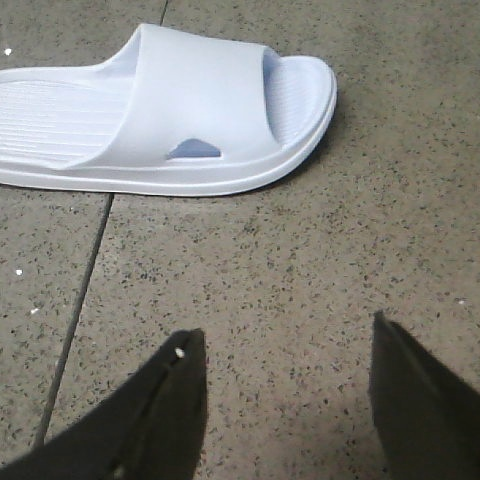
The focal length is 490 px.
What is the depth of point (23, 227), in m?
0.286
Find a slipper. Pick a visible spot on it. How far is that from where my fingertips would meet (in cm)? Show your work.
Where the fingertips would meet: pixel (289, 363), depth: about 11.7 cm
Slipper: pixel (185, 115), depth: about 27.3 cm
Ahead = object depth - fingertip depth = 27.3 - 11.7 = 15.6 cm
Right of the fingertips: about -5.4 cm
Down from the fingertips: about -9.4 cm
Straight-line distance = sqrt(ahead^2 + right^2 + down^2) = sqrt(15.6^2 + (-5.4)^2 + (-9.4)^2) = 19.0 cm
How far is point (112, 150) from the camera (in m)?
0.271
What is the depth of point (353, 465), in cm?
21.6
